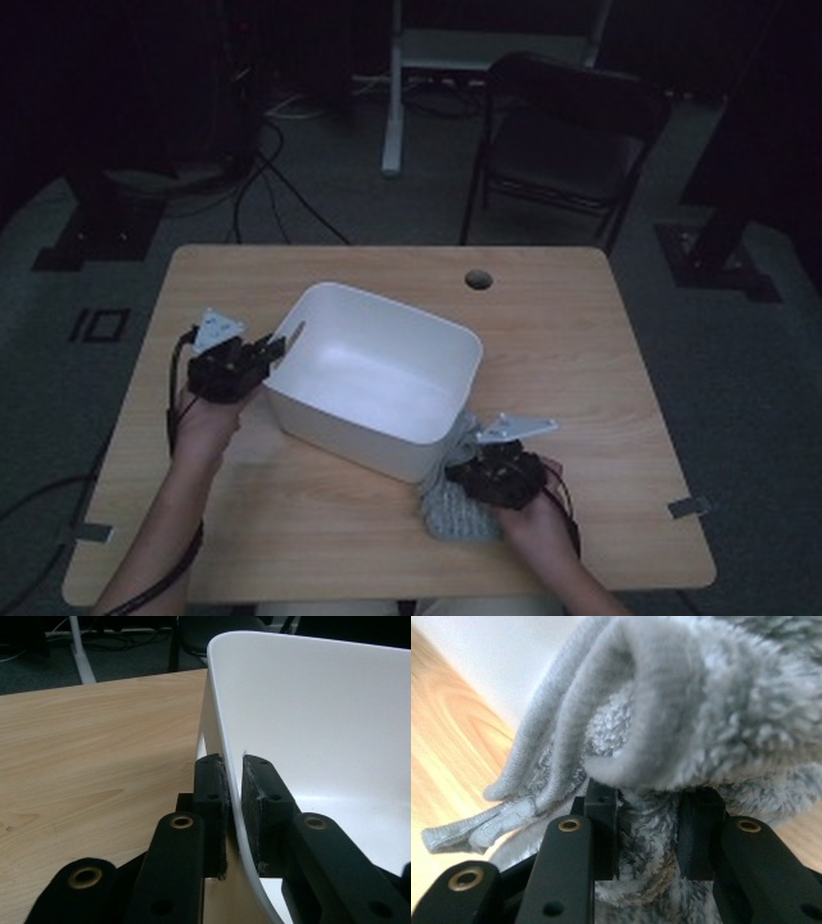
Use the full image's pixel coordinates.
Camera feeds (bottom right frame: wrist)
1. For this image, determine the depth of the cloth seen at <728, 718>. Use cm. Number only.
7
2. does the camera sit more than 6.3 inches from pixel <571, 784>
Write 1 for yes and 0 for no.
0
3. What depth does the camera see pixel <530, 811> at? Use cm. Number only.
11
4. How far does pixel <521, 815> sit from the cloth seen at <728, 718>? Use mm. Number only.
89
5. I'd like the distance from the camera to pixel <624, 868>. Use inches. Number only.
3
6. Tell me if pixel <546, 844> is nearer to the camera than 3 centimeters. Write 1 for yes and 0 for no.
0
